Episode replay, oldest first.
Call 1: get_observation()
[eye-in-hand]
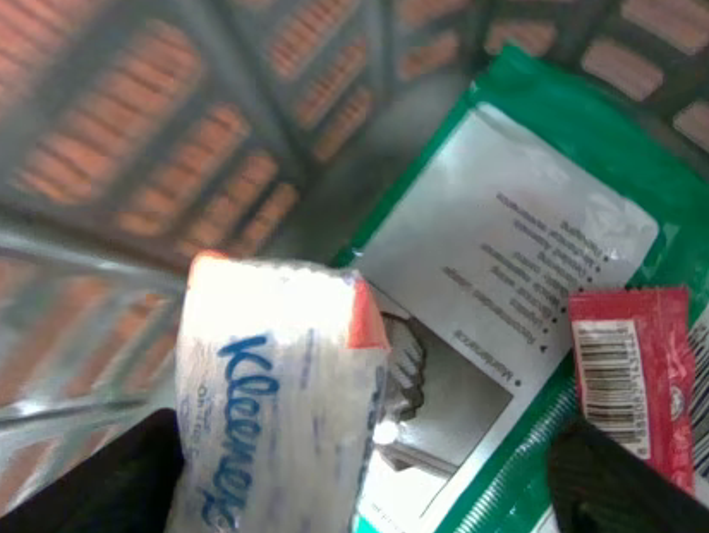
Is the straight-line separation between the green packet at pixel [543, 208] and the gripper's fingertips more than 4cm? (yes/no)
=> yes
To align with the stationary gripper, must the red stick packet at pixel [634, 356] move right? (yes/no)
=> no
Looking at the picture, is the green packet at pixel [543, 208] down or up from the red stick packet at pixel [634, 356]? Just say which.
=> up
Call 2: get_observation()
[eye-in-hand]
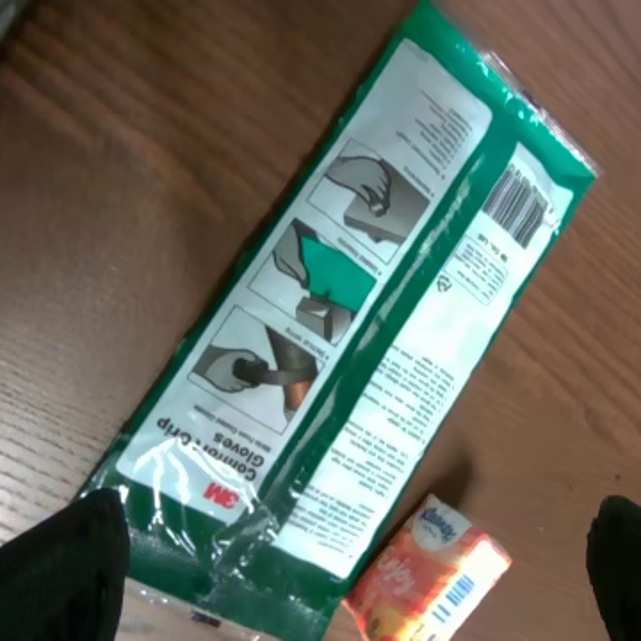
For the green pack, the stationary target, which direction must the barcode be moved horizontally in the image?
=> left
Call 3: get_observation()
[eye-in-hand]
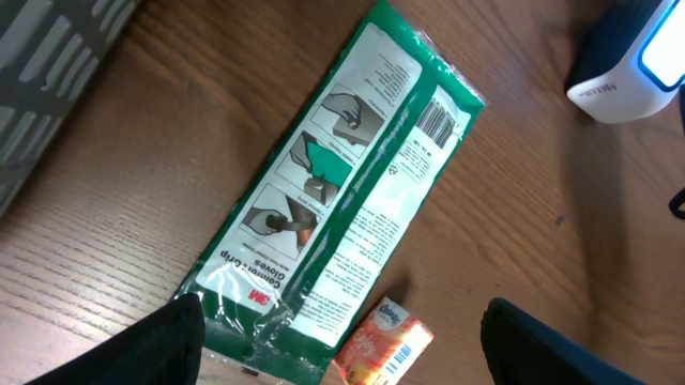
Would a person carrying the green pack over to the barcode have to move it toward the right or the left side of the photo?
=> right
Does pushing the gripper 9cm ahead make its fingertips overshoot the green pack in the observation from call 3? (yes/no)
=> no
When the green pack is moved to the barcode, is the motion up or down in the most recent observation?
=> up
